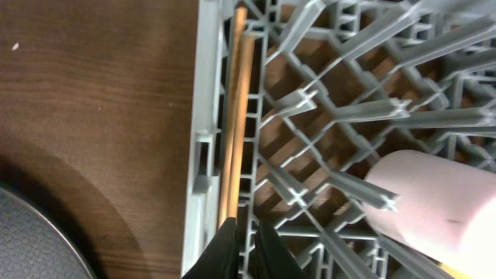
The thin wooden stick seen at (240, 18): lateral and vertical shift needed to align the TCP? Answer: left: 0.5 centimetres and up: 7.6 centimetres
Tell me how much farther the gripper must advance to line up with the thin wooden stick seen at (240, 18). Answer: 15.2 centimetres
